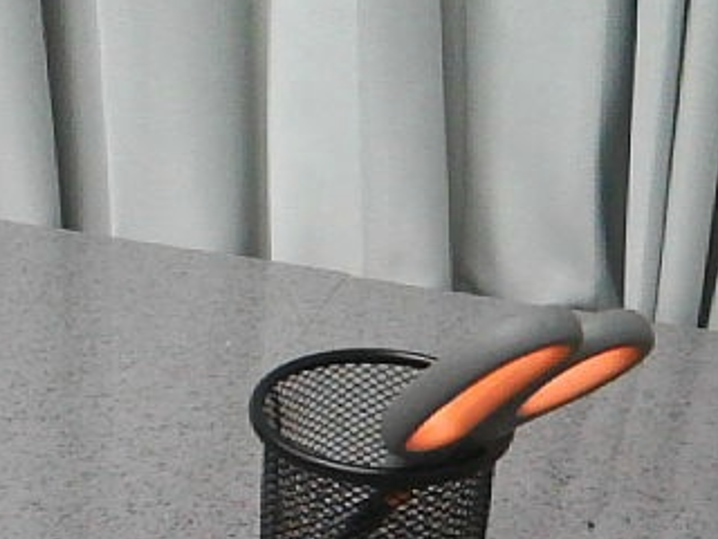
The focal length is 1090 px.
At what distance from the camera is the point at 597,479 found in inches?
20.51

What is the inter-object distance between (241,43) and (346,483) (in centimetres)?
48.0

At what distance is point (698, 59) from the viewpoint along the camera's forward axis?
678mm

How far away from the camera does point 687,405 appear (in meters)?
0.600

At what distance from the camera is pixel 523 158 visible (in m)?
0.747

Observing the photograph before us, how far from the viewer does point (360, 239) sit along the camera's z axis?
2.449 ft

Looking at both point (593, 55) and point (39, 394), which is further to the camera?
point (593, 55)

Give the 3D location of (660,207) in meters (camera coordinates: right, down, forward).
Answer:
(0.196, -0.040, 0.717)

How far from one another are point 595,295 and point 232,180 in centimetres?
26.6

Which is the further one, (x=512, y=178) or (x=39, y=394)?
(x=512, y=178)

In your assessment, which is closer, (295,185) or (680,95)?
(680,95)

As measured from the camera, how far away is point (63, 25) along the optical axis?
2.533 ft

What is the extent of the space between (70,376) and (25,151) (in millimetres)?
255

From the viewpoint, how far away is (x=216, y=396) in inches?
22.66

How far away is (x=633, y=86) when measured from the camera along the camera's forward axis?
2.348 ft

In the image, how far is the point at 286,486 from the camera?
0.347 metres

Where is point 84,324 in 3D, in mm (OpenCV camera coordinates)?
(-161, 33, 648)

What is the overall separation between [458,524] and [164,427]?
0.229 metres

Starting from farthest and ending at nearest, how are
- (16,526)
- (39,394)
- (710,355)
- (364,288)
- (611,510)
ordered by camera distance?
(364,288) → (710,355) → (39,394) → (611,510) → (16,526)

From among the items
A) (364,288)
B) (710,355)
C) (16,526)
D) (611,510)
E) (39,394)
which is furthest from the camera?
(364,288)

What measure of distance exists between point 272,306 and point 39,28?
260 millimetres

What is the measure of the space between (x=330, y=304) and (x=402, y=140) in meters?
0.117

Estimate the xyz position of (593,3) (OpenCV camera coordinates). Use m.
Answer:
(0.146, -0.164, 0.695)
